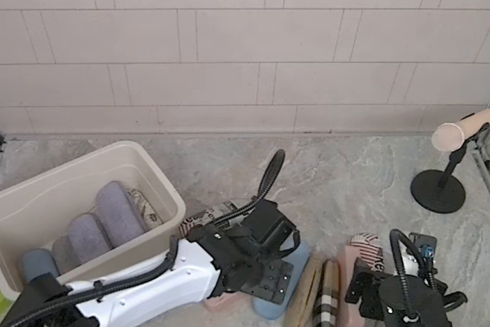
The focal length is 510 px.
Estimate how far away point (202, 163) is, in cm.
117.5
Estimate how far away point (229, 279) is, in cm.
61.7
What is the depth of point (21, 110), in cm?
119.9
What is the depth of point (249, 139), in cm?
122.4
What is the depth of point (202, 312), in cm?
93.6
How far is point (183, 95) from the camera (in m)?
1.181
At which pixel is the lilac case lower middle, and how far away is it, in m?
(89, 240), 0.945 m
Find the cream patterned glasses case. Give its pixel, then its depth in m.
(147, 216), 0.992 m
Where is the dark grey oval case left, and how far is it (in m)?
(65, 255), 0.975 m
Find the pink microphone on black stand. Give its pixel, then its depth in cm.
(442, 192), 110.2 cm
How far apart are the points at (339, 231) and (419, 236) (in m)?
0.373
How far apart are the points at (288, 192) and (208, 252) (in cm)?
54.0
